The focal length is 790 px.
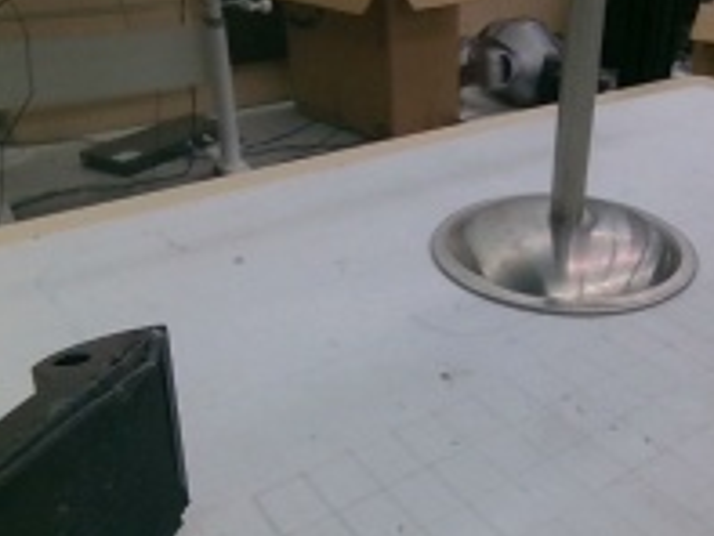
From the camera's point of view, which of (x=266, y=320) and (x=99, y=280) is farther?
(x=99, y=280)

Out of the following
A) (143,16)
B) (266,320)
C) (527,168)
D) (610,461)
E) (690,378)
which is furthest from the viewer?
(143,16)

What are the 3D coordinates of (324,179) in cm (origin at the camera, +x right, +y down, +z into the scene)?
(-2.0, -6.0, 55.2)

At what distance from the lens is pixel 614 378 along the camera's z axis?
33.2cm

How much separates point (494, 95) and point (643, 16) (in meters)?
0.54

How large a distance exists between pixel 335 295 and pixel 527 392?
0.12 meters

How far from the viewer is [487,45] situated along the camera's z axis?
263.2 centimetres

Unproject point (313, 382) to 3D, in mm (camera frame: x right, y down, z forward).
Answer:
(-18, 50, 344)

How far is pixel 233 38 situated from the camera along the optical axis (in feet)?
8.77

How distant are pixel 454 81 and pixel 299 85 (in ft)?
1.85

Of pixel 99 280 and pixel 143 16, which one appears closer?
pixel 99 280

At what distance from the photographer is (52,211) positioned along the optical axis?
207.4cm

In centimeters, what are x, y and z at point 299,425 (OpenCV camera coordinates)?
(-2.2, 6.3, 31.8)

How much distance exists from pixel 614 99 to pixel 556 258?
13.98 inches

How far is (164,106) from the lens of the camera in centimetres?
258.8

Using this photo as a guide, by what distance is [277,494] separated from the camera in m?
0.28

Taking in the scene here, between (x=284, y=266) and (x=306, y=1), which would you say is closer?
(x=284, y=266)

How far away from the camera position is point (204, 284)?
426mm

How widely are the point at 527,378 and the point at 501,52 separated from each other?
241.4 centimetres

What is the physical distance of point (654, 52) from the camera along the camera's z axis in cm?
249.1

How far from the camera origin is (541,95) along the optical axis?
255.5cm

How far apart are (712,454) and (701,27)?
2576mm

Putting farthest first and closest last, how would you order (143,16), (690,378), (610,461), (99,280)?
(143,16) → (99,280) → (690,378) → (610,461)
